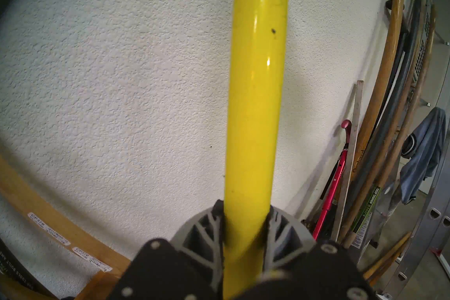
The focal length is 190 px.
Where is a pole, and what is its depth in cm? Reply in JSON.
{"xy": [253, 100], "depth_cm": 9.6}
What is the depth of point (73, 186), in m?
0.21
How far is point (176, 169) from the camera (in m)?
0.29
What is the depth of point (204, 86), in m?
0.26
